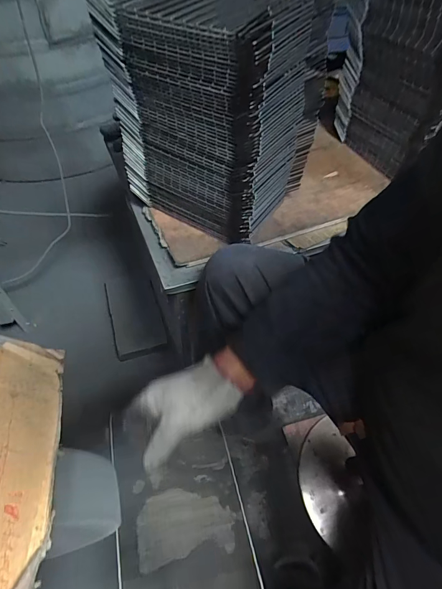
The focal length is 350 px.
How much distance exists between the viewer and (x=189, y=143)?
0.60 meters

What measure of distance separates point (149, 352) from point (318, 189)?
651 millimetres

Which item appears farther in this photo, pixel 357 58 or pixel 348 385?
pixel 357 58

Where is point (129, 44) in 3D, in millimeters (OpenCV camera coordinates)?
(-134, -367, 519)

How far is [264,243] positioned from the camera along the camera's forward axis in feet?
2.34

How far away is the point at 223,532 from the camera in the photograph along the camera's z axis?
811mm

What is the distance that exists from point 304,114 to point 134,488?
89.4 centimetres

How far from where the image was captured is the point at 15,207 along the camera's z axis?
1407mm

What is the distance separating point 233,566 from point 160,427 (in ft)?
1.89

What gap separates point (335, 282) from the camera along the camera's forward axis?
0.42m

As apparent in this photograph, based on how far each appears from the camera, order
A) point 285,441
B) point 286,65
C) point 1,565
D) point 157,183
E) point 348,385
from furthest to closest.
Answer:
point 285,441, point 157,183, point 286,65, point 348,385, point 1,565

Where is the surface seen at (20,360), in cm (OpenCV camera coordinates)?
(-14.8, 4.9, 25.7)

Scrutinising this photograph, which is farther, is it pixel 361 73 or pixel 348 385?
pixel 361 73

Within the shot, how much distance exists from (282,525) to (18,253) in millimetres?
1298

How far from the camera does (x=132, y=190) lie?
2.413 feet

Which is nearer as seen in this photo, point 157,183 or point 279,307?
point 279,307

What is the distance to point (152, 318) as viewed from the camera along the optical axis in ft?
3.77

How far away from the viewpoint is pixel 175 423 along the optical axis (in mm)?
397

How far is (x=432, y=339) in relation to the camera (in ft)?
1.15

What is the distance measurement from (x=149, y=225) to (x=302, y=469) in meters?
0.70

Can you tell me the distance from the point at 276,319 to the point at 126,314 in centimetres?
79.0

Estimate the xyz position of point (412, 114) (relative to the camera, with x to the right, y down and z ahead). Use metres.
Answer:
(0.412, -0.388, 0.785)

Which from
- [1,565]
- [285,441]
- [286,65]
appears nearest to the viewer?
[1,565]
